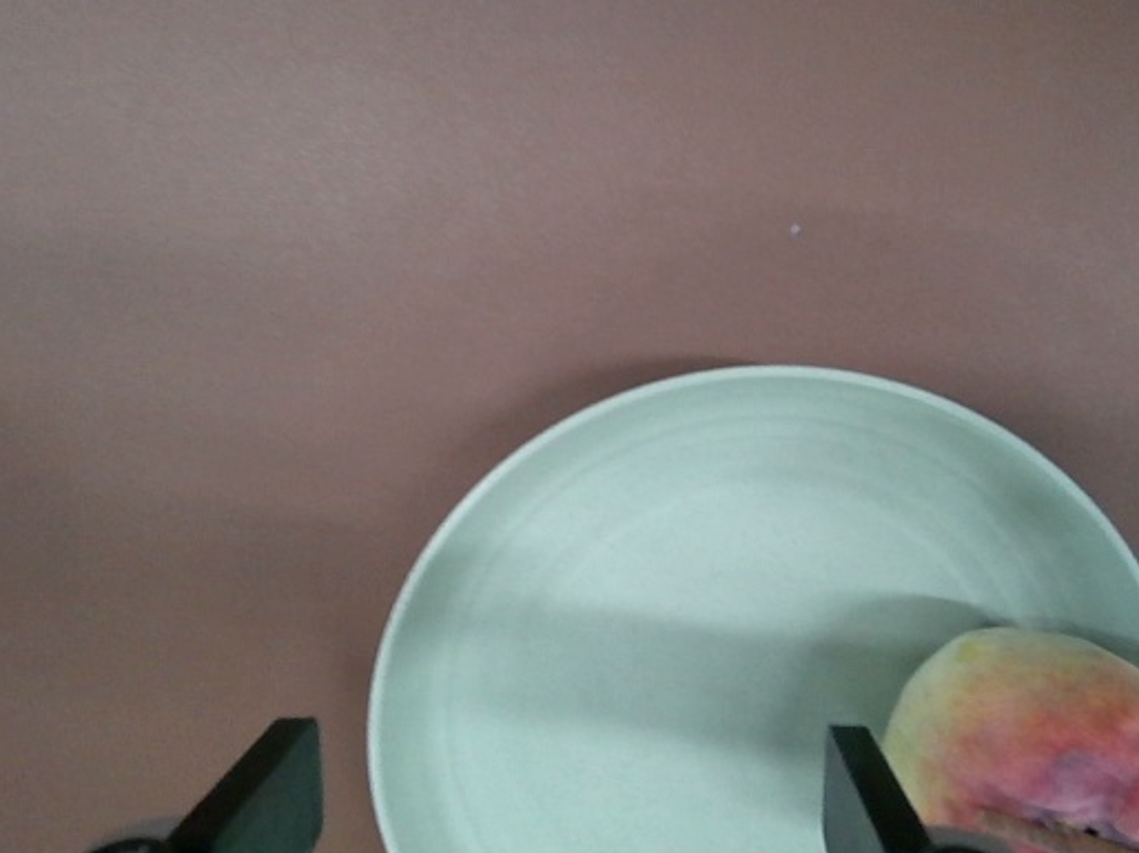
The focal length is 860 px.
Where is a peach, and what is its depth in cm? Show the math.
Position in the image: (1055, 756)
Endpoints: (1009, 848), (1119, 658)
Span in the image = √((1119 - 1009)² + (848 - 658)²) = 220 px
True span ≈ 5.3 cm
Depth = focal length · true span / span in the image = 860 · 5.3 / 220 = 20.7 cm
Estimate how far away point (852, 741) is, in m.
0.137
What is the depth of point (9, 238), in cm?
25.3
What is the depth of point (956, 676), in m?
0.214
